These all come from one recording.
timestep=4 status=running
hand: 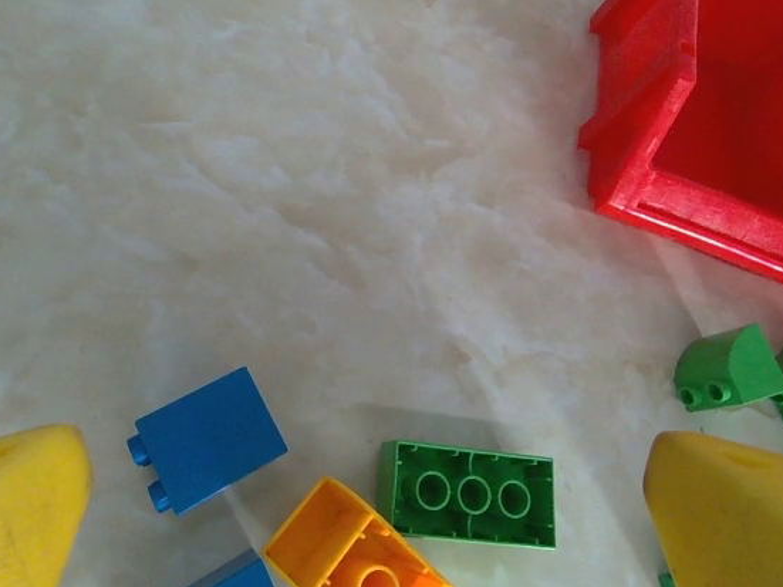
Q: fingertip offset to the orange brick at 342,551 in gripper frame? I'd say 0.7 cm left, 8.0 cm down and 4.0 cm forward.
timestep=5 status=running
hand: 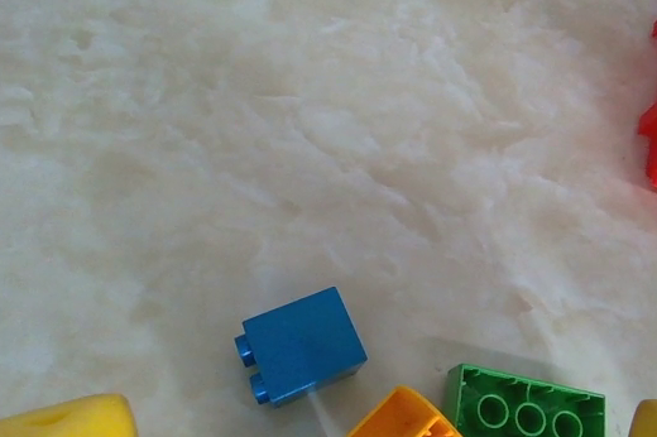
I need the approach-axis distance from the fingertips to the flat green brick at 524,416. 8.4 cm in the pointing direction.
